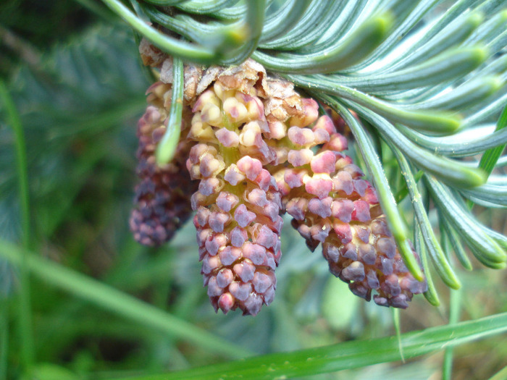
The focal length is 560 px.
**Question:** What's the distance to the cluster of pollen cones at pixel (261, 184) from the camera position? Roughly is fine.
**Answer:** 4 centimetres, roughly.

